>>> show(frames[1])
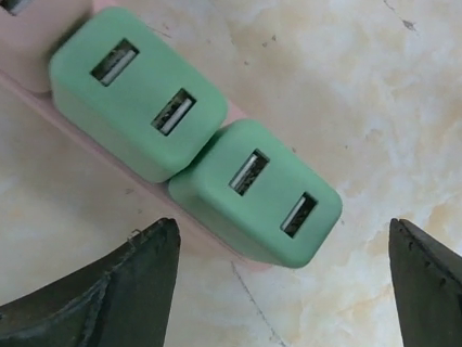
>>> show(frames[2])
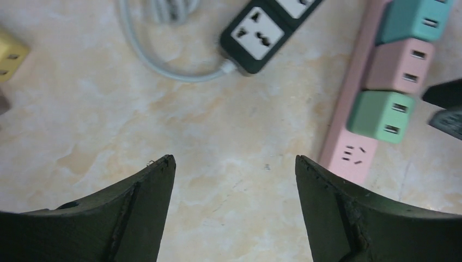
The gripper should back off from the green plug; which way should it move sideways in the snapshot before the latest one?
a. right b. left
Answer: a.
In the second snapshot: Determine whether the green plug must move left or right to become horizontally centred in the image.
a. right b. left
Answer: b.
